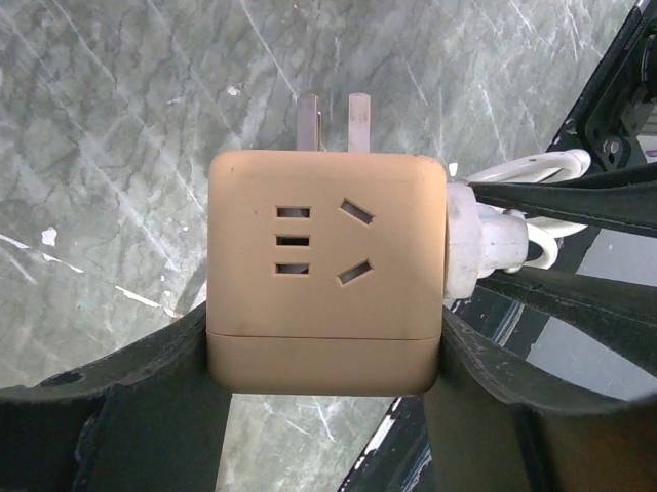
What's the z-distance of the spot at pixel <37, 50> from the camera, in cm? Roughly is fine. Close to 19 cm.
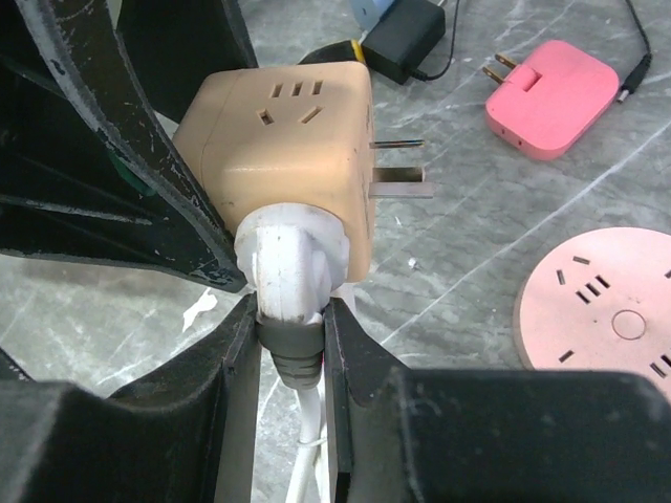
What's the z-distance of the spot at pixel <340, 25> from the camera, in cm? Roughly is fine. Close to 35 cm.
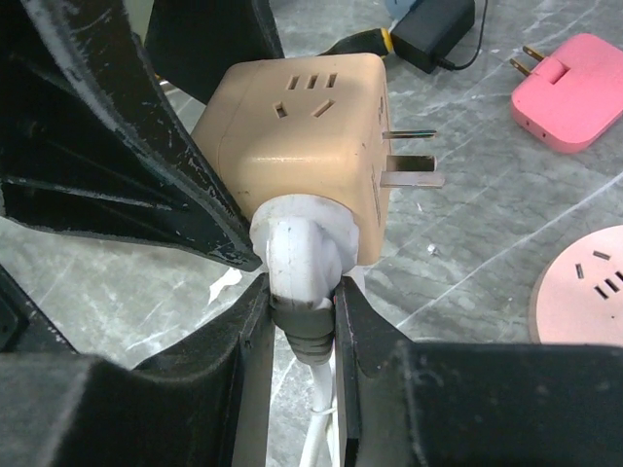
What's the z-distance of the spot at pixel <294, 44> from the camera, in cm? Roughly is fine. Close to 35 cm.
